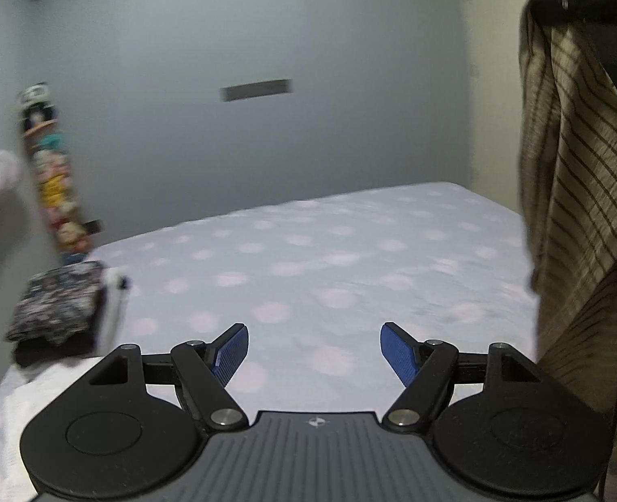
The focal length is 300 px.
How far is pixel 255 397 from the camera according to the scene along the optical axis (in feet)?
1.267

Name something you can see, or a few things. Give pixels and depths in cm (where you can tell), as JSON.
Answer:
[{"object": "striped shirt", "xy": [578, 197]}, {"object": "colourful hanging strip", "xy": [52, 169]}, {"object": "polka-dot bed sheet", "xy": [315, 262], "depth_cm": 70.3}]

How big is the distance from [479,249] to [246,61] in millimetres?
1503

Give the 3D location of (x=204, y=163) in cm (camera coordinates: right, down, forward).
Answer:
(-60.3, -50.7, 157.6)

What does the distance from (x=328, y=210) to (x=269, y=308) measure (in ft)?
1.644

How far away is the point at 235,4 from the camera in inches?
47.93

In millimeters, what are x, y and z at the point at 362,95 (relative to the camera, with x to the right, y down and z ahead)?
(320, -929, 1560)

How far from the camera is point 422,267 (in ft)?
2.080

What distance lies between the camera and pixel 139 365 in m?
0.076

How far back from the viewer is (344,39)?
139.6cm

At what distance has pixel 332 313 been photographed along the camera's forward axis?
0.542m

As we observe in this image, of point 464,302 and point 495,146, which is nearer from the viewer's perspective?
point 464,302

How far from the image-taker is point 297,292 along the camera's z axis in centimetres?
60.9

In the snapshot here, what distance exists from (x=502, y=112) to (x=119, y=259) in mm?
2173

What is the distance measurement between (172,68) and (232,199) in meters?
0.888

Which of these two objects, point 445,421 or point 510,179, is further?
point 510,179

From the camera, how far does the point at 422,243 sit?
72.4 cm

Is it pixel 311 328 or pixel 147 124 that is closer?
pixel 311 328
